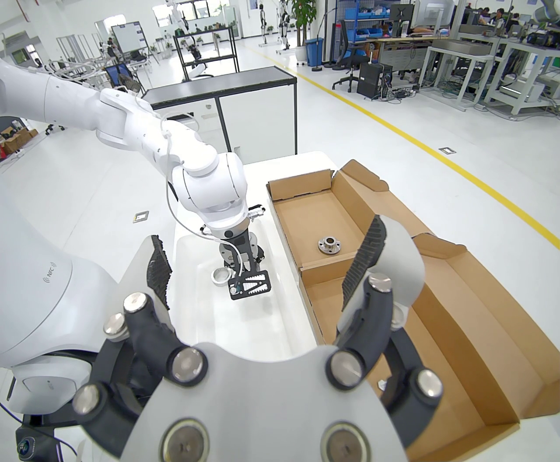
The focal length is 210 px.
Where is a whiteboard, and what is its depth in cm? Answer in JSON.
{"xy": [129, 34], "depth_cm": 406.6}
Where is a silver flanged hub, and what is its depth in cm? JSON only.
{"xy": [329, 246], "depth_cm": 51.7}
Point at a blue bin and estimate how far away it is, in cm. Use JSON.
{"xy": [313, 52], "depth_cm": 447.4}
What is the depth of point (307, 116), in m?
2.896
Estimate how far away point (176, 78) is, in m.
3.918
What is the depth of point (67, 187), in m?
2.289
